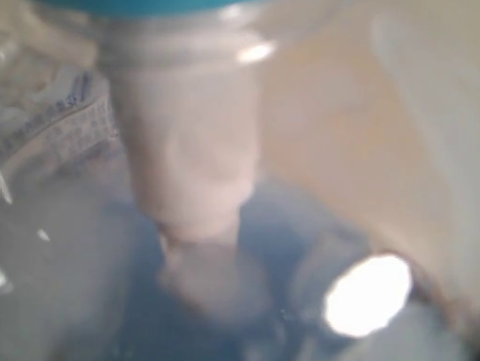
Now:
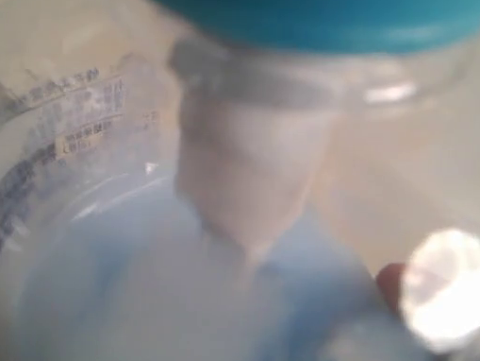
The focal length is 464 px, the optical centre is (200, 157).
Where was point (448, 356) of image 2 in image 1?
on the gripper
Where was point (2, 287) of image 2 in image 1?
on the gripper
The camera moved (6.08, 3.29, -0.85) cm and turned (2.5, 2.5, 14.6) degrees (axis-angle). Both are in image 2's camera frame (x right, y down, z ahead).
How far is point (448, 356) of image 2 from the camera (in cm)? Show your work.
Same point in image 1: it moves with the camera, so can't triangulate
Depth ≈ 7.8 cm
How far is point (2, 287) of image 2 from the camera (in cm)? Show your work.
Same point in image 1: it moves with the camera, so can't triangulate
Depth ≈ 9.5 cm
